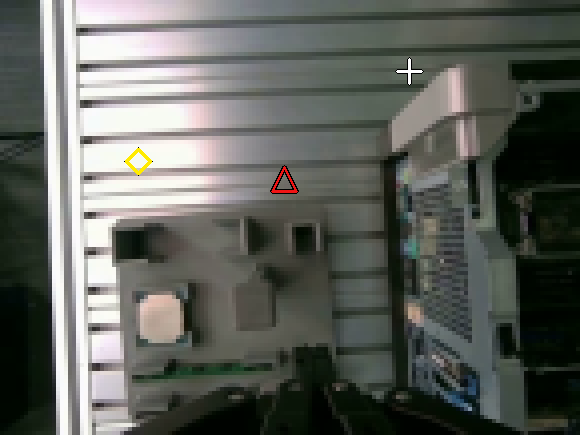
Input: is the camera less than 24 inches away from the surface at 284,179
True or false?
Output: True.
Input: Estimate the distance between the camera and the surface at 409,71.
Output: 15.1 inches.
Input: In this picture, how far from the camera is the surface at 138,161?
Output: 14.8 inches.
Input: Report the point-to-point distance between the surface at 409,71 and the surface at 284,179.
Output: 7.0 inches.
